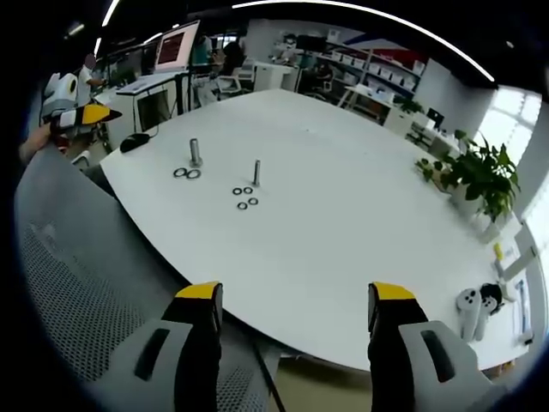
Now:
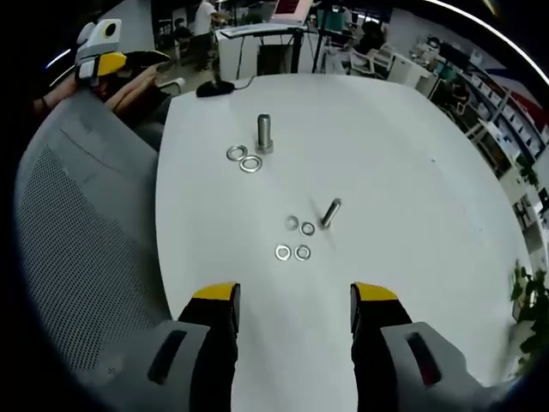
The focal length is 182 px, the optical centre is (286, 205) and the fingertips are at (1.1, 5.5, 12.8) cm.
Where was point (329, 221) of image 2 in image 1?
[258, 181]
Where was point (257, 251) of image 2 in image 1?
[224, 213]
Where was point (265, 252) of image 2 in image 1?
[231, 211]
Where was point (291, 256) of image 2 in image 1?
[247, 206]
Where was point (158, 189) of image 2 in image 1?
[134, 218]
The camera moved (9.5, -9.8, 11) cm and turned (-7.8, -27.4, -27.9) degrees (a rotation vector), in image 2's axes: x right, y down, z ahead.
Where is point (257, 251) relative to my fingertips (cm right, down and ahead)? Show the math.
Match in image 1: (224, 213)
Lens distortion: small
Corrected for the turn = (224, 213) rotated by (7.8, 27.4, 27.9) degrees = (319, 181)
Shift in y = 181 − 251 = -70 px
Pixels from centre = 181 − 205 = -24 px
Depth = (focal length × move down − pixels from centre × move ahead) ÷ shift = (182 × (-9.8) − (-24) × 11) ÷ (-70) = (-1783.6 − (-264)) ÷ (-70) = -1519.6 ÷ (-70) = 21.7 cm
Right of the camera = (x − centre x) × depth ÷ focal length = (257 − 286) × 21.7 ÷ 182 = -3.5 cm
Down from the camera = (y − centre y) × depth ÷ focal length = (251 − 205) × 21.7 ÷ 182 = 5.5 cm
Offset = (right, down, depth) − fingertips = (-3.5, 5.5, 21.7) − (1.1, 5.5, 12.8) = (-4.6, 0.0, 8.9) cm
Between the fingers? no
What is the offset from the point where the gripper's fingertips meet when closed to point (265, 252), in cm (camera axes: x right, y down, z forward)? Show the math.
Match in image 1: (231, 211)
Lens distortion: small
Corrected for the turn = (231, 211) rotated by (7.8, 27.4, 27.9) degrees = (326, 182)
Shift in y = 182 − 252 = -70 px
Pixels from centre = 182 − 205 = -23 px
Depth = (focal length × move down − pixels from centre × move ahead) ÷ shift = (182 × (-9.8) − (-23) × 11) ÷ (-70) = (-1783.6 − (-253)) ÷ (-70) = -1530.6 ÷ (-70) = 21.9 cm
Right of the camera ≈ -2.6 cm
Down from the camera ≈ 5.9 cm
Offset = (right, down, depth) − fingertips = (-2.6, 5.9, 21.9) − (1.1, 5.5, 12.8) = (-3.7, 0.4, 9.1) cm
Between the fingers? no
